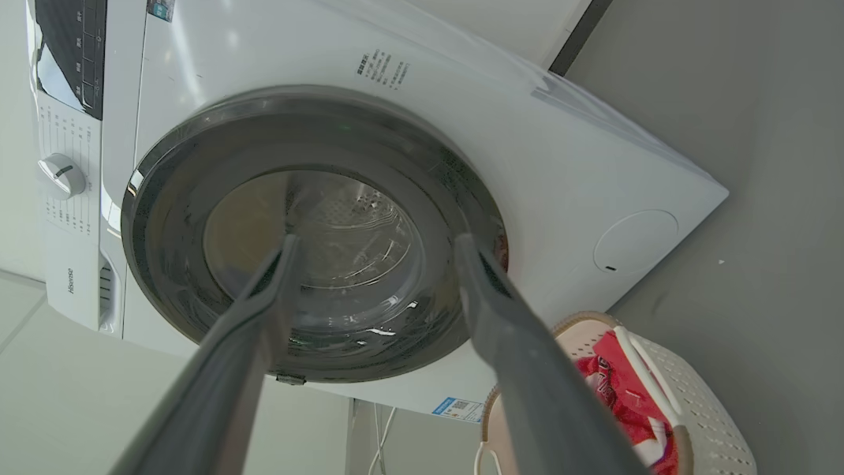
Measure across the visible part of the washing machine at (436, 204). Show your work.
Real span ≈ 81.8 cm
Edge pixels: (35, 105), (659, 259)
Span in pixels = √((659 − 35)² + (259 − 105)²) = 643 px
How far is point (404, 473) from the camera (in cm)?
110.8
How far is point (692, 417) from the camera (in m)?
0.358
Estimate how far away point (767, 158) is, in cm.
47.0
